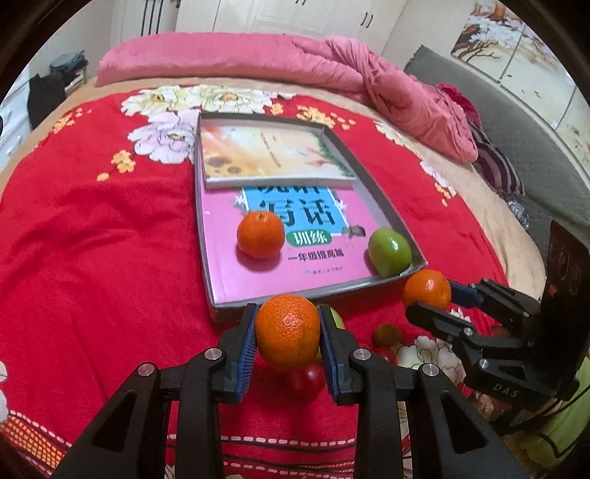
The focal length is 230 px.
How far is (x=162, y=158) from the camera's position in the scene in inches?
9.03

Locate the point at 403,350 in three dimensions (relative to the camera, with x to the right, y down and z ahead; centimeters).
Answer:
(11.5, 10.0, 19.5)

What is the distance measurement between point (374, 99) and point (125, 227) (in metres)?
0.815

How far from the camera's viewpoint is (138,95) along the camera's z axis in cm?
29.4

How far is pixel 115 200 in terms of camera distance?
18.4cm

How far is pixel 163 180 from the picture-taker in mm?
212

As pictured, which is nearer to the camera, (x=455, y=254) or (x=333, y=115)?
(x=455, y=254)

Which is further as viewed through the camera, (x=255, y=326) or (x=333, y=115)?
(x=333, y=115)

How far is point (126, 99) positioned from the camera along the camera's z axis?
28.2 centimetres

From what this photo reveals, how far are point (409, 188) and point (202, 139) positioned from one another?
349 mm

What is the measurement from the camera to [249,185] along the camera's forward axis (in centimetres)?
24.8

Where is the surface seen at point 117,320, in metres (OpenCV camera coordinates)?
(-0.135, 0.053, 0.134)

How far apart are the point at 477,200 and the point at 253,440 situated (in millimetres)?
774

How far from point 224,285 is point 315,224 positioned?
4.68 inches

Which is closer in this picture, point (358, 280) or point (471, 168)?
point (358, 280)

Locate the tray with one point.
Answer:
(382, 279)

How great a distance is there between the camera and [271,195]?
9.90 inches

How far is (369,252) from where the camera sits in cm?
22.4
